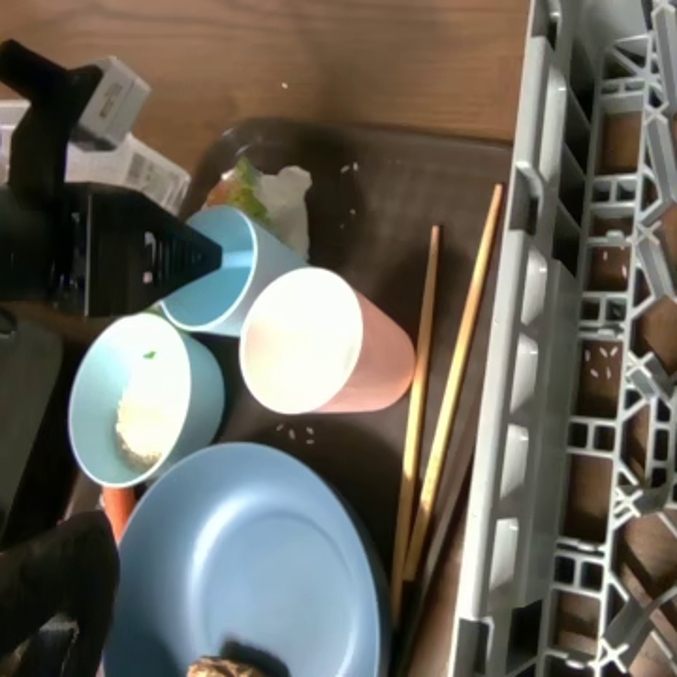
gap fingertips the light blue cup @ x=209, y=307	0.302 meters.
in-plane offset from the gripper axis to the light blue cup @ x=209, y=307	Left: 0.131 meters, then down: 0.064 meters.
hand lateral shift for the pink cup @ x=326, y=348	Left: 0.053 meters.
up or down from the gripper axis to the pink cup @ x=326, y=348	Down.
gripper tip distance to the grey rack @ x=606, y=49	0.336 meters.
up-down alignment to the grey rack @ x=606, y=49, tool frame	Up: 0.076 meters.
